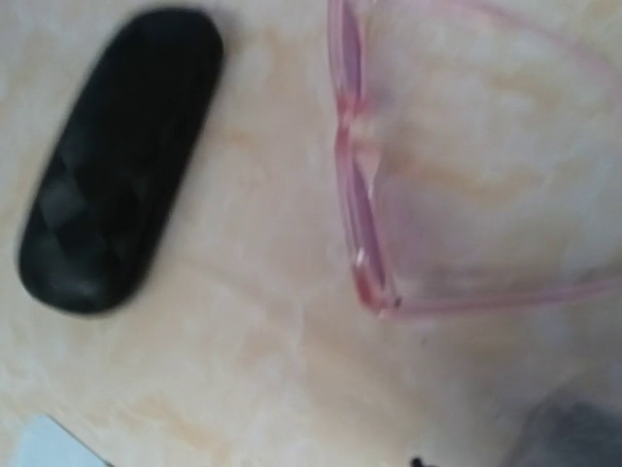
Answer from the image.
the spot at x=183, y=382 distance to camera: 19.8 centimeters
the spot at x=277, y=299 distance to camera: 19.7 centimeters
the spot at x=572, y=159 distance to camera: 18.0 centimeters
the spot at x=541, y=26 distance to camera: 20.1 centimeters
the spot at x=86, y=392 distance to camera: 21.0 centimeters
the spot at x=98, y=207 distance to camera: 20.3 centimeters
